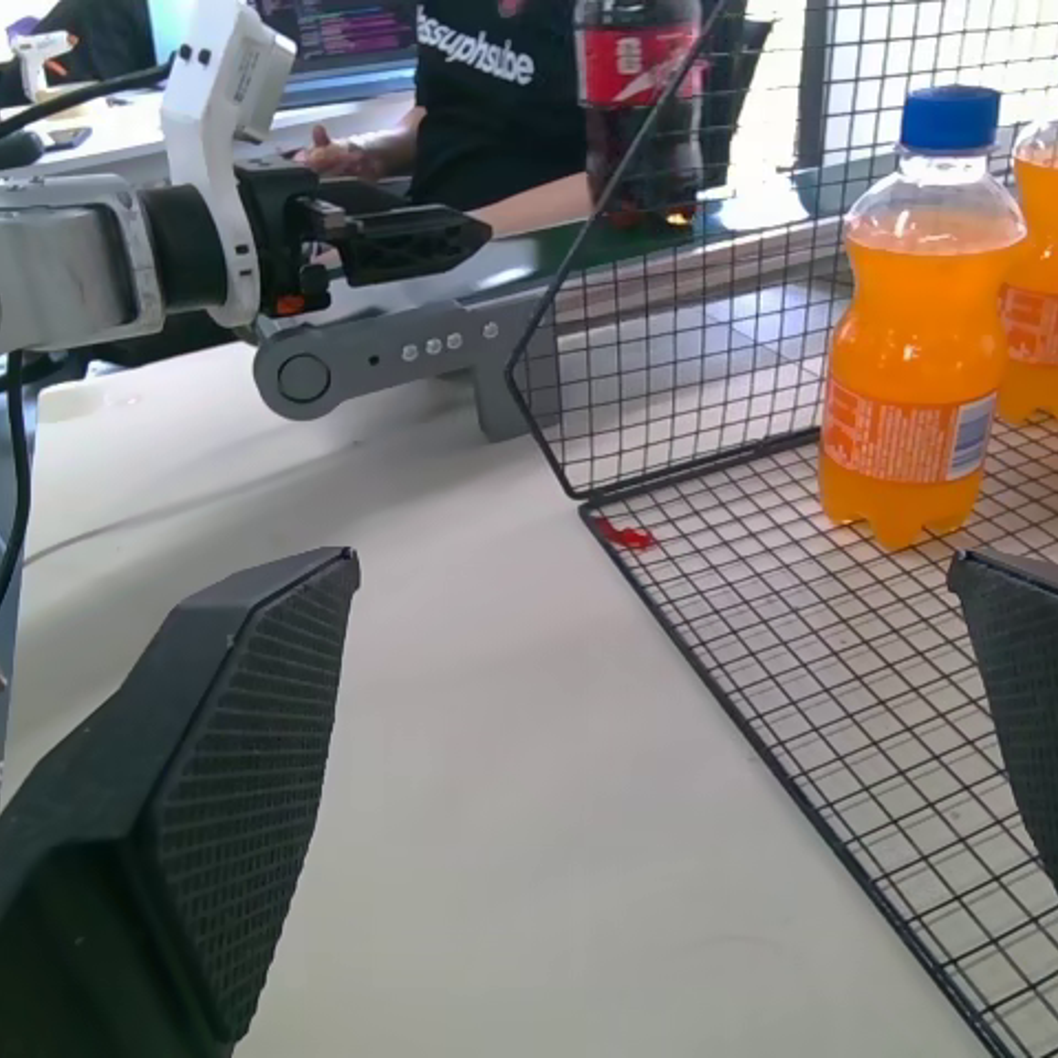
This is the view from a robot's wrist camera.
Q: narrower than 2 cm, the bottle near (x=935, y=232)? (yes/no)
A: no
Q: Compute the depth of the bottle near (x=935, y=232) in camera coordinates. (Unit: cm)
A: approximately 27.9 cm
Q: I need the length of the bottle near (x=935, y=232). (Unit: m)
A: approximately 0.162 m
